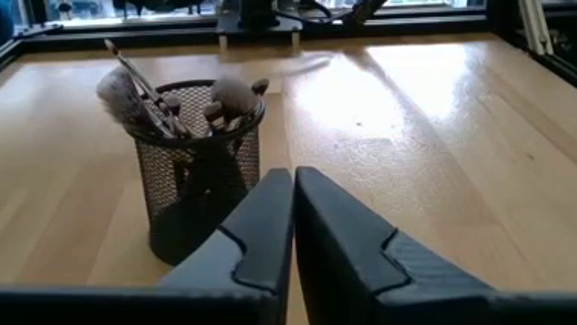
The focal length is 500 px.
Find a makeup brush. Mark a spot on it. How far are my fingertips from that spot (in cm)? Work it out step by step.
Where the fingertips would meet: at (294, 188), depth ≈ 11.0 cm
Makeup brush: at (118, 95), depth ≈ 27.4 cm
Forward = object depth − fingertip depth = 27.4 − 11.0 = 16.4 cm
Right of the fingertips ≈ -8.2 cm
Down from the fingertips ≈ -2.2 cm
Total distance = √(forward² + right² + down²) = √(16.4² + (-8.2)² + (-2.2)²) = 18.5 cm
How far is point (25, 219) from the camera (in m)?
0.384
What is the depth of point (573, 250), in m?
0.321
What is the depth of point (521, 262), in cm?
31.3
